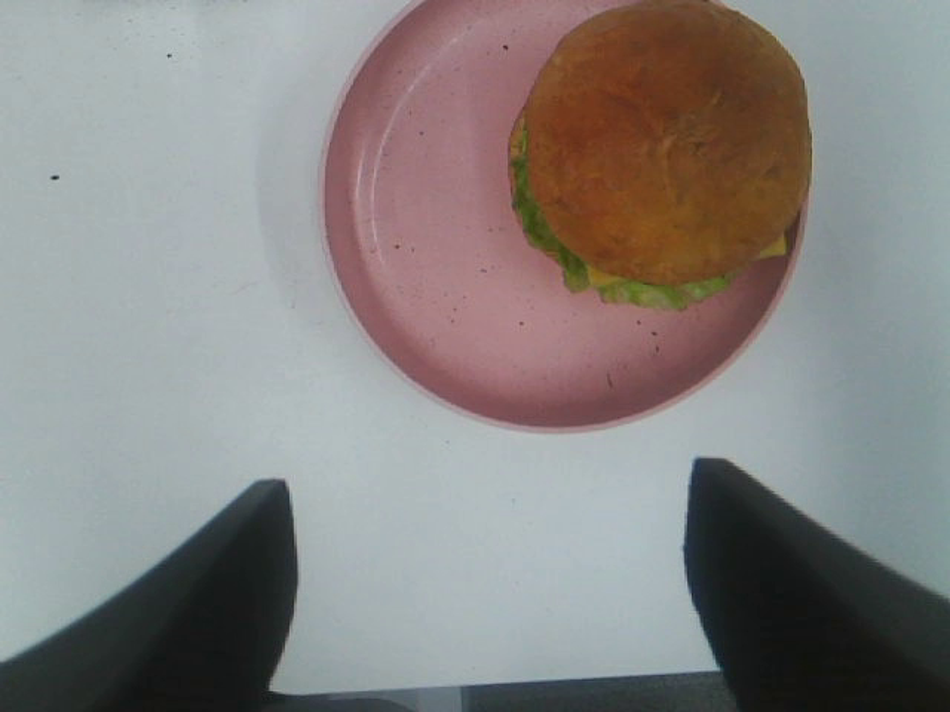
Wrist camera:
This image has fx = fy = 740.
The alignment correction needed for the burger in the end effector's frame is 6.3 centimeters to the right and 4.1 centimeters up.
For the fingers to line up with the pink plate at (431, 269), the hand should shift 1.7 centimeters to the left.
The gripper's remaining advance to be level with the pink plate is 23.8 centimeters.
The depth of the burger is 24.4 centimeters.
